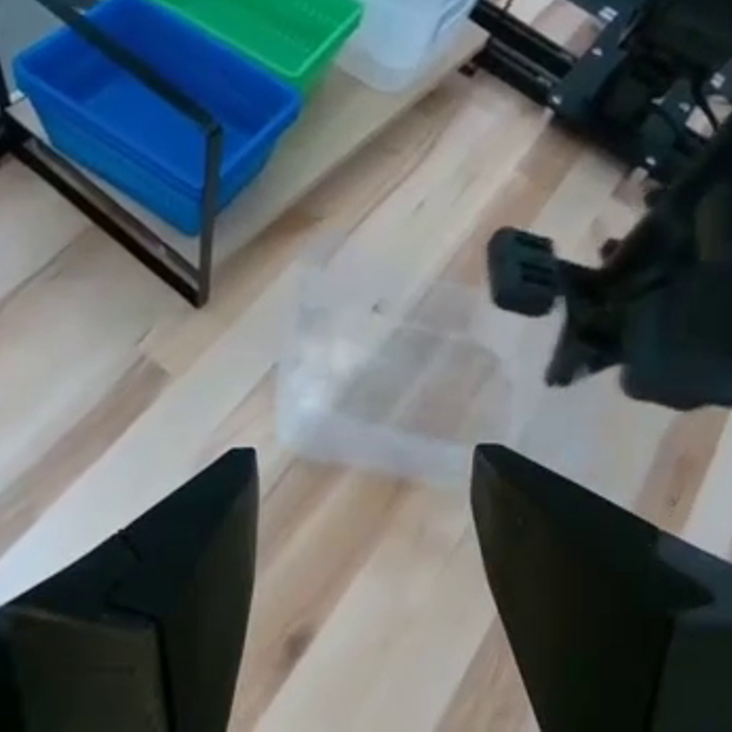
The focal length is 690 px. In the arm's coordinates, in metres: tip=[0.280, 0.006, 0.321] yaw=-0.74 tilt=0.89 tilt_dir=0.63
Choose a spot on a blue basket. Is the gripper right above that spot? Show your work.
Blue basket: pixel (142, 169)
Going straight down, the gripper lands at: (185, 670)
Error right in the picture ≈ -0.059 m
Error up in the picture ≈ 0.278 m
Picture right, in the arm's axes = (cos(yaw), sin(yaw)) = (cos(-0.74), sin(-0.74)) = (0.738, -0.674)
Picture up, in the arm's axes = (-sin(yaw), cos(yaw)) = (0.674, 0.738)
Move = error right * picture right + error up * picture up = -0.059 * (0.738, -0.674) + 0.278 * (0.674, 0.738) = (0.144, 0.245) m
Target = tip + move = (0.280, 0.006) + (0.144, 0.245) = (0.424, 0.251) m
Length of the move = sqrt(0.144^2 + 0.245^2) = 0.284 m
Lined up (within 0.02 m)? 0.284 >= 0.02, so no
